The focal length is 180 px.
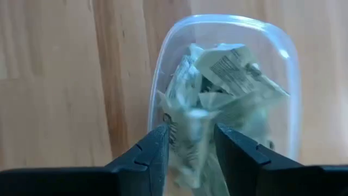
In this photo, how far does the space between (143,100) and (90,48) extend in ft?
0.214

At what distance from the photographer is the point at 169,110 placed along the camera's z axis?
4.73 inches

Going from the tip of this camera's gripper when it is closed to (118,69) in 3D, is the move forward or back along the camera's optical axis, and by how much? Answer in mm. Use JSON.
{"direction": "forward", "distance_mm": 45}

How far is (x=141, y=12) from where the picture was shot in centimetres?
15.6

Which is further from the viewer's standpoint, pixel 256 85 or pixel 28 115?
pixel 28 115

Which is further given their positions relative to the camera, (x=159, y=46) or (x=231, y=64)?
(x=159, y=46)

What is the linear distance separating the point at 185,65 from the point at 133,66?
0.049 m

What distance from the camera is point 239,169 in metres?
0.073

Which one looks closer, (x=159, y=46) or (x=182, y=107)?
(x=182, y=107)

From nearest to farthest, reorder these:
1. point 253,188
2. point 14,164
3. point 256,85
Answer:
point 253,188 < point 256,85 < point 14,164

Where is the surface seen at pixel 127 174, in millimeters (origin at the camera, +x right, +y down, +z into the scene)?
(-11, 18, 42)

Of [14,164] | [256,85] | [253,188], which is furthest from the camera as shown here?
[14,164]

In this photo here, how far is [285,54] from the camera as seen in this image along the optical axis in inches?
6.50

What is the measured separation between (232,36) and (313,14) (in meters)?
0.083

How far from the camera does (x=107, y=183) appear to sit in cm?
3.6

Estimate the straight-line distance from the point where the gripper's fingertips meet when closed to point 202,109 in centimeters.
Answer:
1.6

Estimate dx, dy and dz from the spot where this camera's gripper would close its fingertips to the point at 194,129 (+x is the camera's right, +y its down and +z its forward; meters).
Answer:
(0.001, 0.002, 0.006)

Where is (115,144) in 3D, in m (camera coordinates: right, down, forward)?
(-0.053, 0.040, 0.153)

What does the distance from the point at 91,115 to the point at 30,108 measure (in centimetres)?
5.1

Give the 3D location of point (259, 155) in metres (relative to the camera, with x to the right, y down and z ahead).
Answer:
(0.031, 0.021, 0.066)

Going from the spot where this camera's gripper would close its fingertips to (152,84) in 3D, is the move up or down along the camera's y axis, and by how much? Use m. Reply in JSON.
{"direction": "up", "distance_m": 0.031}

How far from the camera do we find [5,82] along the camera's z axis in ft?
0.484

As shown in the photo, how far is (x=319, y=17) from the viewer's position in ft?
0.552

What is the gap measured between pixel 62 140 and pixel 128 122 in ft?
0.191

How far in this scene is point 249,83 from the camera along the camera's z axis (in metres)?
0.117

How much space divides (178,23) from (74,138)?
13.6cm

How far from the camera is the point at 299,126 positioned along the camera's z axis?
6.51 inches
